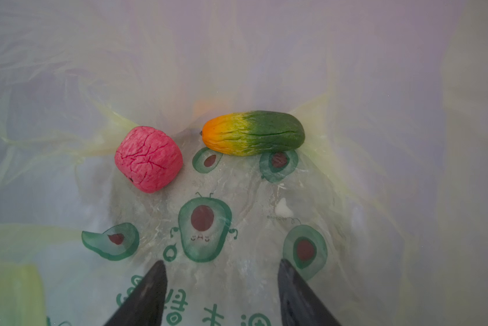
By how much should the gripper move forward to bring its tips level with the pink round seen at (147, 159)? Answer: Close to 4.8 in.
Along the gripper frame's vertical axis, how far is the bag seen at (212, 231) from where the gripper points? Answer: It's 2.9 in down in the gripper's frame.
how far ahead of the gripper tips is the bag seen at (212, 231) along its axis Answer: 3.8 in ahead.
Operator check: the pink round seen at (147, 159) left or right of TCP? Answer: Pretty sure it's left.
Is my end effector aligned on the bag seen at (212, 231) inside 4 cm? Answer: no
